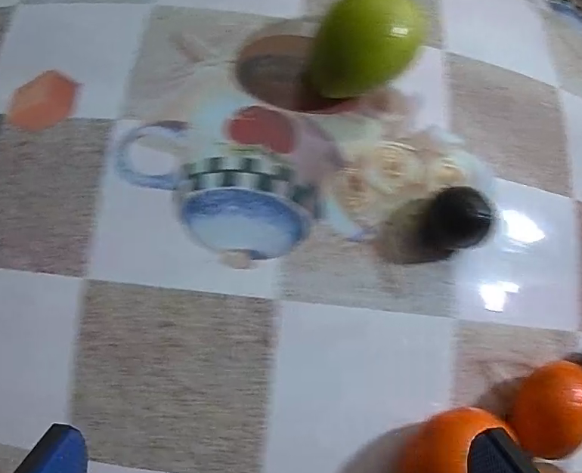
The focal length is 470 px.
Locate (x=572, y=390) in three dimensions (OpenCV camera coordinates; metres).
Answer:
(0.100, 0.051, 0.135)

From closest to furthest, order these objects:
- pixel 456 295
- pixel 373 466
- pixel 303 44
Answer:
pixel 373 466
pixel 456 295
pixel 303 44

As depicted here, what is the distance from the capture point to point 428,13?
20.5 centimetres

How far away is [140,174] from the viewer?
0.530 feet

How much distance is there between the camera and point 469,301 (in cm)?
16.8

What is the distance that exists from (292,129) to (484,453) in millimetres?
131

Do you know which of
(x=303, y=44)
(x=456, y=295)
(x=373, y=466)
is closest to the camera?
(x=373, y=466)

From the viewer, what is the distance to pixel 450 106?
7.54 inches

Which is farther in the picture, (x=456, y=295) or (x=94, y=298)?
(x=456, y=295)

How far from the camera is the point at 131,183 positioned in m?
0.160

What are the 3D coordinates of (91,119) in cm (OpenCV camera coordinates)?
(-7.7, -4.7, 16.5)

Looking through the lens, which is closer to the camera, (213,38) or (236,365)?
(236,365)

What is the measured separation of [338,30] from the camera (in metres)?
0.158

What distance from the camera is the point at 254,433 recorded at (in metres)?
0.143

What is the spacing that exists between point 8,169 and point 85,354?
3.10 inches

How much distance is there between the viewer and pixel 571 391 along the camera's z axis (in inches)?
5.29

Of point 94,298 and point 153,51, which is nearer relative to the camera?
point 94,298

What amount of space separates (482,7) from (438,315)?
0.168m

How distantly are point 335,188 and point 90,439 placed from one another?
0.125 m

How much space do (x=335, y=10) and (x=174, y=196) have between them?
9.2 cm

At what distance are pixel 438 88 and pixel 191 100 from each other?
10.6 cm

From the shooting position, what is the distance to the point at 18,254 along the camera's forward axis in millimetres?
147

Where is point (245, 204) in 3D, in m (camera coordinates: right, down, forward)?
(-0.016, -0.011, 0.164)
